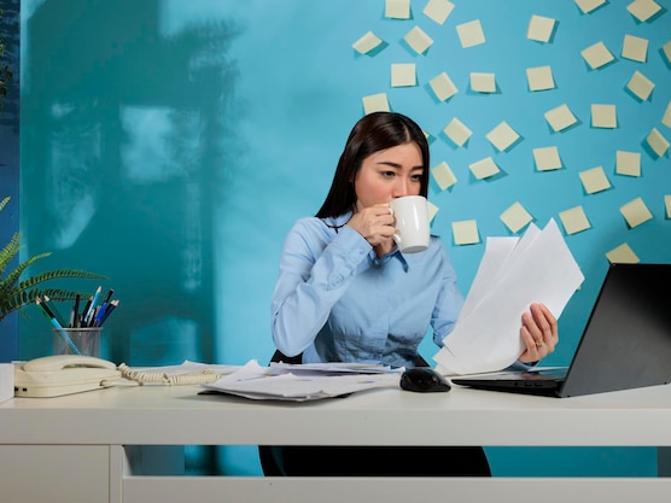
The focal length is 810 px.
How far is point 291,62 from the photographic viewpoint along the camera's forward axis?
237cm

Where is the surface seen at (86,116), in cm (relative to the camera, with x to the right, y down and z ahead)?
(-74, -40, 239)

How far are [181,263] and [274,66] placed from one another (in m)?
0.64

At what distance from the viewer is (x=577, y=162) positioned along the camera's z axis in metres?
2.37

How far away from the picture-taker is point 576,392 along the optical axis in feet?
3.41

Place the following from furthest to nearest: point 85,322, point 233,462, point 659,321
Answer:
point 233,462, point 85,322, point 659,321

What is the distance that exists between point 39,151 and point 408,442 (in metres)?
1.84

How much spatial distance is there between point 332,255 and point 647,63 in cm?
137

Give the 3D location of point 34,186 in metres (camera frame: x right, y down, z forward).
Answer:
(-0.89, -0.19, 2.38)

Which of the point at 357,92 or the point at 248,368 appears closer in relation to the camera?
the point at 248,368

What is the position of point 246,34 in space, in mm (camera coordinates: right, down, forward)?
(-260, -637, 2382)

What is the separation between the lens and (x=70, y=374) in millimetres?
1052

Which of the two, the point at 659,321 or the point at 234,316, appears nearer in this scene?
the point at 659,321

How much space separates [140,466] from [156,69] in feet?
5.37

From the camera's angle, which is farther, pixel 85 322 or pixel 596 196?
pixel 596 196

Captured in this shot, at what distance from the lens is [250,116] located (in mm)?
2371

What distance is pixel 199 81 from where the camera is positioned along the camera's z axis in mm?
2381

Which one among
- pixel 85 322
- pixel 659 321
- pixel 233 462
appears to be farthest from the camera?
pixel 233 462

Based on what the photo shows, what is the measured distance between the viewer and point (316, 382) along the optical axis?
3.47 feet

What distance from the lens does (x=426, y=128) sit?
2.37m

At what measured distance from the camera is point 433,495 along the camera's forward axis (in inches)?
34.6

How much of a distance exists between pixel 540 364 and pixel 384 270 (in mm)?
814

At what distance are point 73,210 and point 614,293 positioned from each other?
1.78 m
